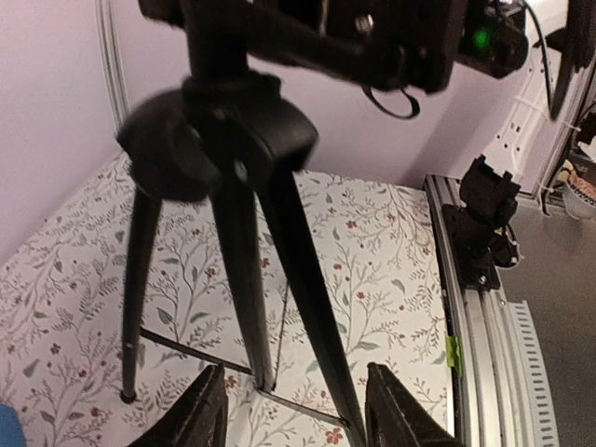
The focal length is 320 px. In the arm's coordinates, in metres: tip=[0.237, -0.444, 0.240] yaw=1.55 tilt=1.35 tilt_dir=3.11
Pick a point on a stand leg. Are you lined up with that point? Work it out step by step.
Stand leg: pixel (145, 211)
Going straight down, the gripper lands: below the image
Error right in the image: about -0.062 m
Error up in the image: about 0.054 m
Image right, in the arm's axes = (cos(yaw), sin(yaw)) = (cos(1.55), sin(1.55)) = (0.021, 1.000)
Image up, in the arm's axes = (-sin(yaw), cos(yaw)) = (-1.000, 0.021)
Move = error right * image right + error up * image up = -0.062 * (0.021, 1.000) + 0.054 * (-1.000, 0.021) = (-0.055, -0.061) m
Target = tip + move = (0.237, -0.444) + (-0.055, -0.061) = (0.182, -0.505) m
Length of the move = sqrt((-0.055)^2 + (-0.061)^2) = 0.082 m
Lined up (within 0.02 m)? 0.082 >= 0.02, so no
